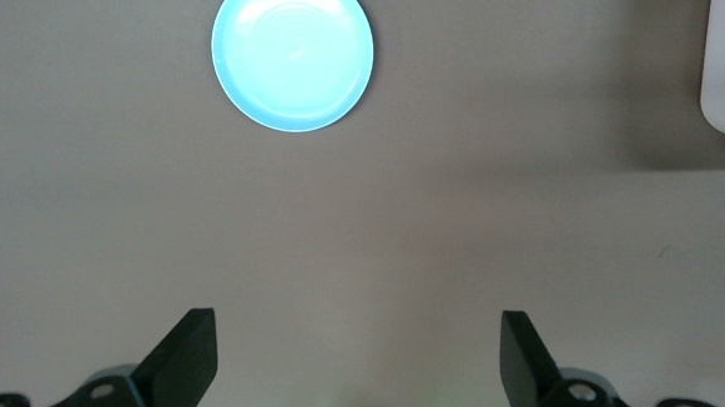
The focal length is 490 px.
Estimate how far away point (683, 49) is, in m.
0.548
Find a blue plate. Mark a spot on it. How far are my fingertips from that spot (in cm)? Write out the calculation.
Where the fingertips would meet: at (357, 338), depth ≈ 16.4 cm
Blue plate: at (291, 31), depth ≈ 55.3 cm
Forward = object depth - fingertip depth = 55.3 - 16.4 = 38.9 cm
Right of the fingertips ≈ -10.1 cm
Down from the fingertips ≈ -20.3 cm
Total distance = √(forward² + right² + down²) = √(38.9² + (-10.1)² + (-20.3)²) = 45.0 cm
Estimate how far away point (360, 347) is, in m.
0.662
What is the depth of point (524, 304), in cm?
63.6
